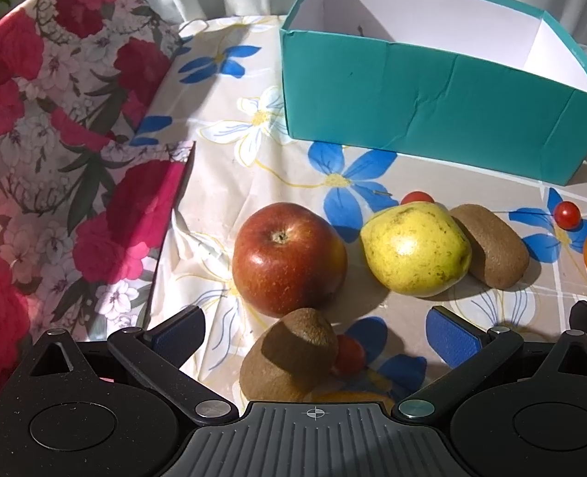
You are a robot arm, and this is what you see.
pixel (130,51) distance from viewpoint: 32 cm
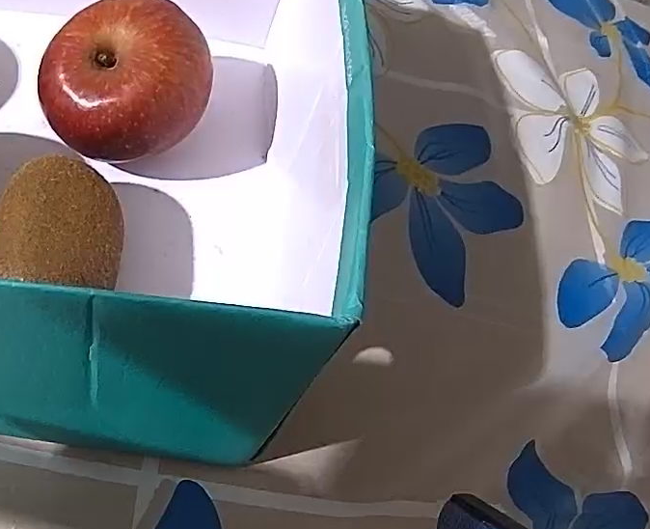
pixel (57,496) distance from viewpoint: 21 cm
